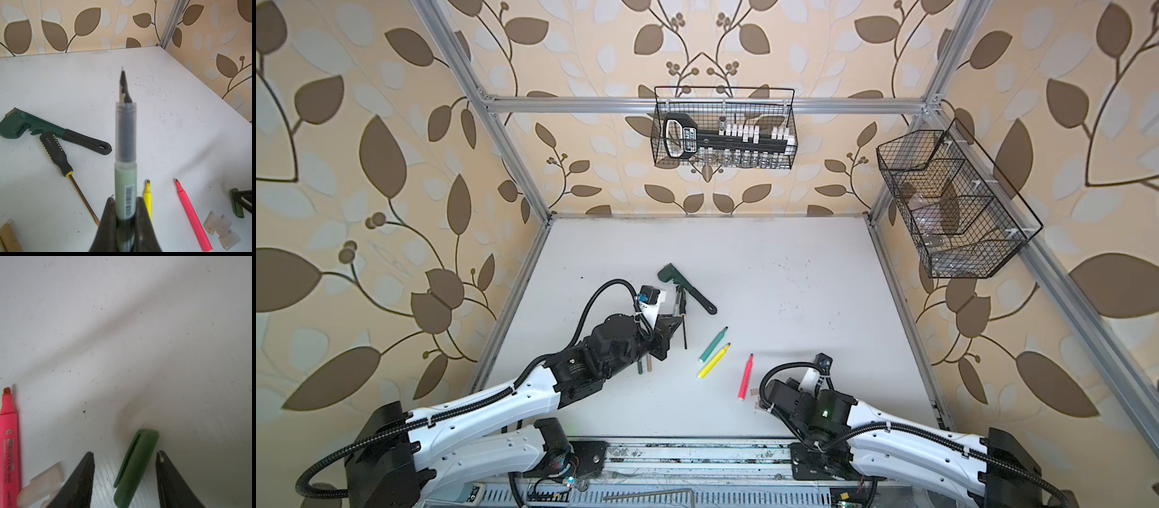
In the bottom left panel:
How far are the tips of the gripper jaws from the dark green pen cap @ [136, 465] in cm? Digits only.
1.6

